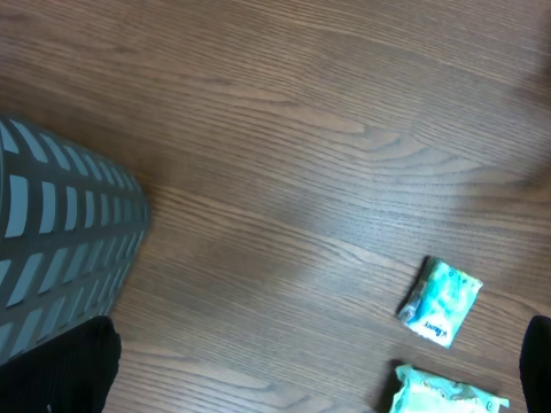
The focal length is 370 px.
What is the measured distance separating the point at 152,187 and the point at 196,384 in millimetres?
208

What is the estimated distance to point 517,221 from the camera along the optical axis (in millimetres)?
373

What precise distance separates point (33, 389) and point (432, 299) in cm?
34.3

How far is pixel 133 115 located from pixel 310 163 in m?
0.189

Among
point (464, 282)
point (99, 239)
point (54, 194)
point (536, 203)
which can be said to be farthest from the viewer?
point (536, 203)

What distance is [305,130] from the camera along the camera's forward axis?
386 millimetres

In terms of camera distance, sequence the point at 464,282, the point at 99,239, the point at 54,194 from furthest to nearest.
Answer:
the point at 464,282
the point at 99,239
the point at 54,194

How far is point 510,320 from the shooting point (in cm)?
37.1

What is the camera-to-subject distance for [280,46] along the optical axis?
389 millimetres

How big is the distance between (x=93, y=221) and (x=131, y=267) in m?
0.160

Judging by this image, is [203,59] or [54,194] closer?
[54,194]

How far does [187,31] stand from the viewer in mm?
394

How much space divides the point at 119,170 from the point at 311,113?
19.2 cm

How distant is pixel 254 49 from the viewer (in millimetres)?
390

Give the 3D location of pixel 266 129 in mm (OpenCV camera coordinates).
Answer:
(-8, -80, 387)

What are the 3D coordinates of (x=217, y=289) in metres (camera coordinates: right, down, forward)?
(-0.059, 0.085, 0.387)

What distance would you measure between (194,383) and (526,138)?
430 millimetres

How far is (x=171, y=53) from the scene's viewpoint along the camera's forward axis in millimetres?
394

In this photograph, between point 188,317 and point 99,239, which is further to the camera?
point 188,317

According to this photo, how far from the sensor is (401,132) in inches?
14.98

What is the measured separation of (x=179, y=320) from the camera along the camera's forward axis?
15.29 inches

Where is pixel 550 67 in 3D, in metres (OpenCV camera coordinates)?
(0.292, -0.149, 0.374)
